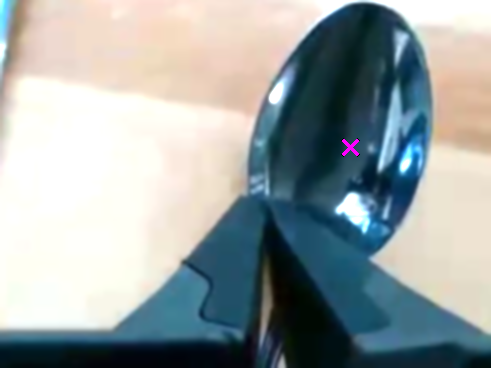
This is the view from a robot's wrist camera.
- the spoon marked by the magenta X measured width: 3.4 cm
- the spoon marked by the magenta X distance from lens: 10.5 cm
